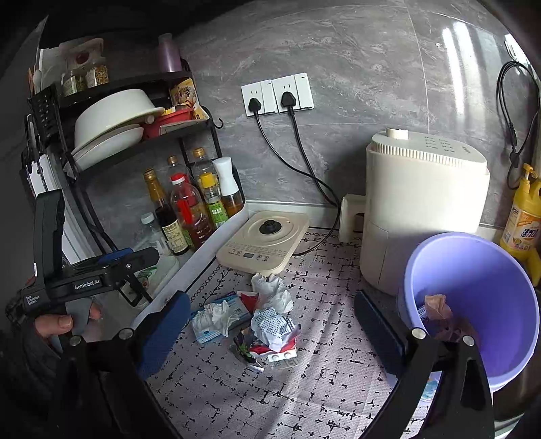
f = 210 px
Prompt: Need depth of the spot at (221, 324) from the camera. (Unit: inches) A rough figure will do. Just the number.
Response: 12

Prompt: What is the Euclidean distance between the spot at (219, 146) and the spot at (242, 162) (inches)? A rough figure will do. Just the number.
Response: 3

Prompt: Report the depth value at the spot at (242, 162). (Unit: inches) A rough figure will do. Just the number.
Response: 22

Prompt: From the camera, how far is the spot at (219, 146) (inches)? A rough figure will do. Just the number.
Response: 22

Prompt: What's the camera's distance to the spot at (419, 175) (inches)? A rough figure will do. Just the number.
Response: 8

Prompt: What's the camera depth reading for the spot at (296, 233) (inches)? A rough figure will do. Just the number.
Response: 19

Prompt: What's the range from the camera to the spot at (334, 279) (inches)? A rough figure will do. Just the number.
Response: 15

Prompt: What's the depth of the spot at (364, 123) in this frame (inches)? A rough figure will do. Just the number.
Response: 15

